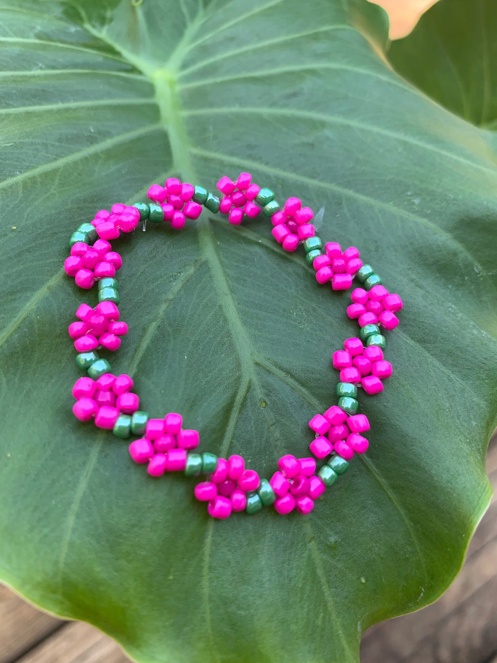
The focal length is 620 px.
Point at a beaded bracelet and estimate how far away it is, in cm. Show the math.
Pixel: (170, 430)
Opposite edges: (96, 215), (343, 472)
Size in pixels = √((343 - 96)² + (472 - 215)²) = 356 px
Actual size ≈ 6.0 cm
Distance = focal length · actual size / size in pixels = 620 · 6.0 / 356 = 10.4 cm
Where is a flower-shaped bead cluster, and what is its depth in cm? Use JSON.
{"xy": [91, 263], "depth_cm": 10.5}
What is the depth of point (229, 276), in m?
0.11
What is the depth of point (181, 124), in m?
0.12
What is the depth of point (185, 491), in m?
0.10
